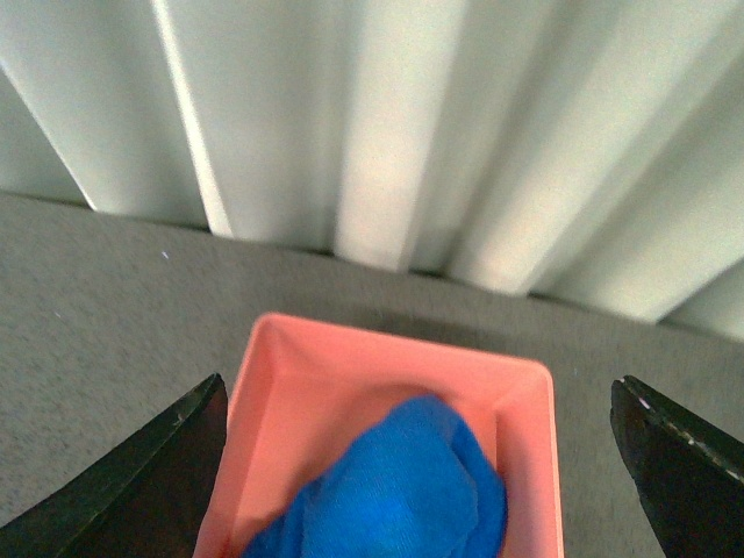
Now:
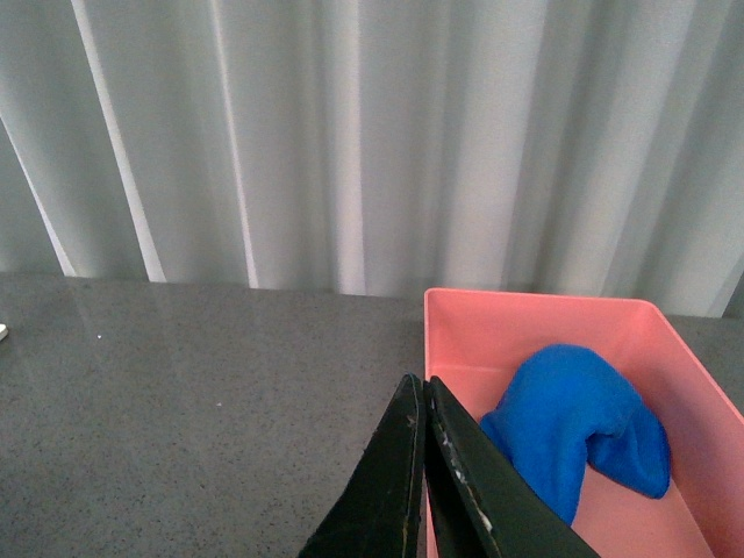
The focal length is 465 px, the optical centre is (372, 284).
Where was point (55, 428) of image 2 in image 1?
out of view
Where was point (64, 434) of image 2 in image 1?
out of view
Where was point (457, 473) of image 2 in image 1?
on the gripper
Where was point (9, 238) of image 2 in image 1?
out of view
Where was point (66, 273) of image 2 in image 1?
out of view
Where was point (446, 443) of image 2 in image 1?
on the gripper
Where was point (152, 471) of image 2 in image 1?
out of view
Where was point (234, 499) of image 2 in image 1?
out of view
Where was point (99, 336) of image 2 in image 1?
out of view
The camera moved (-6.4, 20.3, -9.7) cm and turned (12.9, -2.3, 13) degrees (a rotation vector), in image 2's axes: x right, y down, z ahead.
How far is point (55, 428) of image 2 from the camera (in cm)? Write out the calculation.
Match in image 1: out of view, so can't triangulate
Estimated depth ≈ 46.7 cm
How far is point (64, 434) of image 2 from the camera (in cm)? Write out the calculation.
Match in image 1: out of view, so can't triangulate
Estimated depth ≈ 46.1 cm
